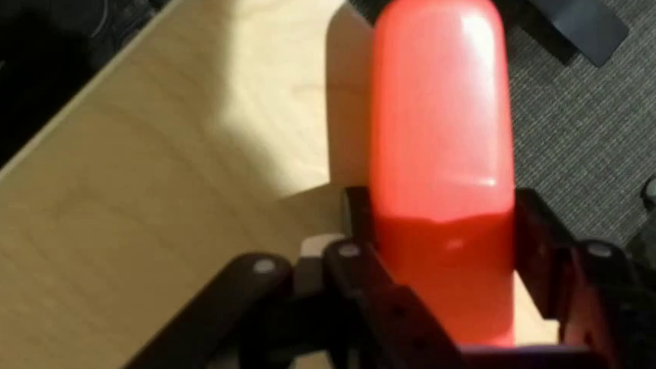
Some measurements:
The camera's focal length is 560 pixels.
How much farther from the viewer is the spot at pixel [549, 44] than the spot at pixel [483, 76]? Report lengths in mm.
845 millimeters
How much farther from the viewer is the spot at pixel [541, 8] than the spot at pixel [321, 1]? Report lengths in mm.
748 millimeters
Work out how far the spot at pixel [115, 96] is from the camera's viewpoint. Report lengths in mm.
160 millimeters
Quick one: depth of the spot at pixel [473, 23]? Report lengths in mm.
146 millimeters
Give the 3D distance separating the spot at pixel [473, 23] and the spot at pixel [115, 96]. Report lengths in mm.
101 millimeters
